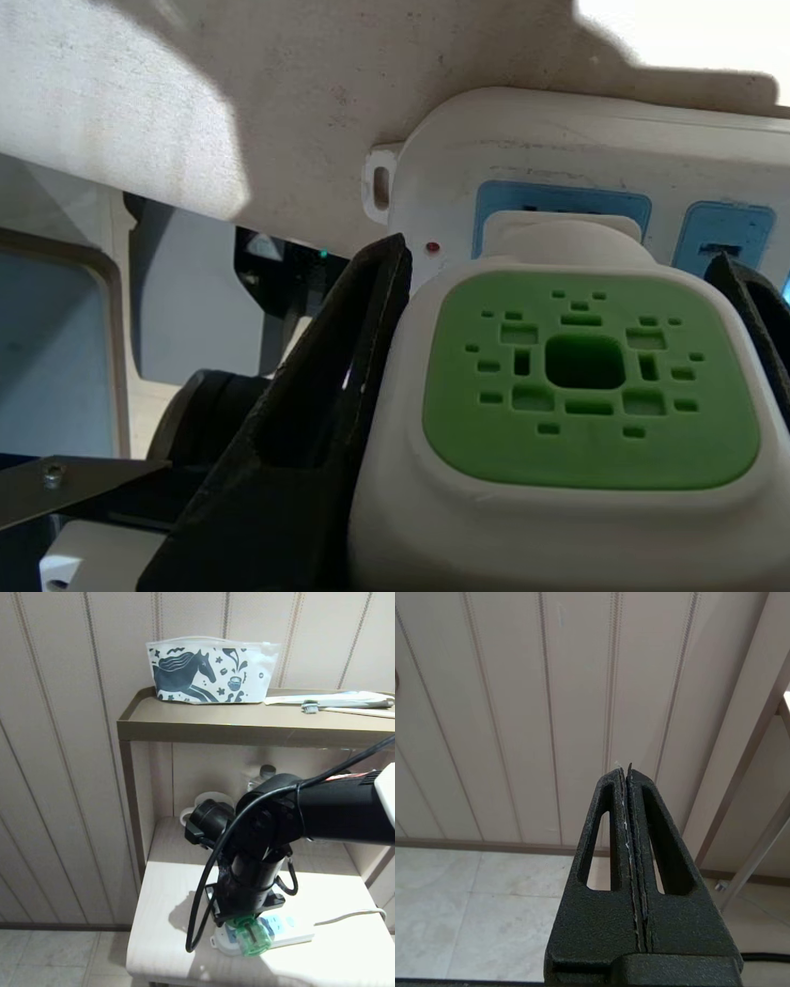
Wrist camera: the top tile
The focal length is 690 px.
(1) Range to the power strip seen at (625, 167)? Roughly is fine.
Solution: About 0.15m.
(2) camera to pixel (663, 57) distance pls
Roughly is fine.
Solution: About 0.16m.
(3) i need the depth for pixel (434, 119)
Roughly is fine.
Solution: About 0.16m.
